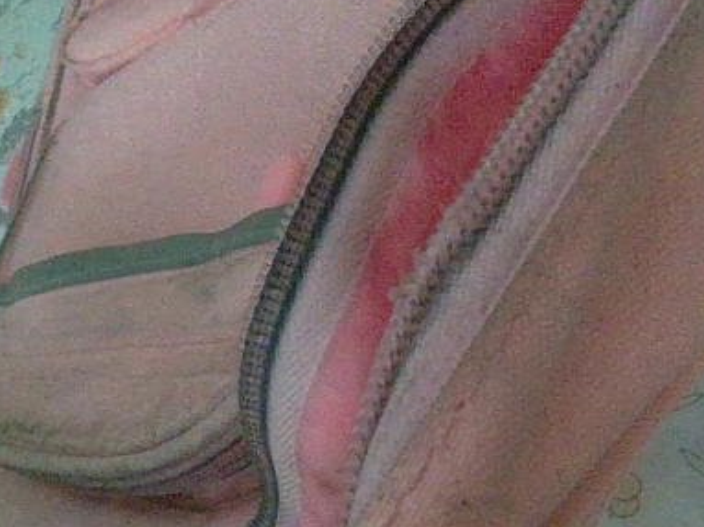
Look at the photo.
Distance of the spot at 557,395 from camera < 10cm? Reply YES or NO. YES
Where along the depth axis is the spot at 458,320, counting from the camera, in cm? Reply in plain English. The z-distance from the camera to the spot at 458,320 is 6.7cm.
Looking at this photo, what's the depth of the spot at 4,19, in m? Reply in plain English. From where the picture was taken, the spot at 4,19 is about 0.491m away.
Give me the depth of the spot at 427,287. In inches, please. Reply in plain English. The spot at 427,287 sits 2.7in from the camera.
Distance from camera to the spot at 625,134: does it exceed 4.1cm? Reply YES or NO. YES
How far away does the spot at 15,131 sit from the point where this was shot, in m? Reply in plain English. In camera coordinates, the spot at 15,131 has a depth of 0.430m.
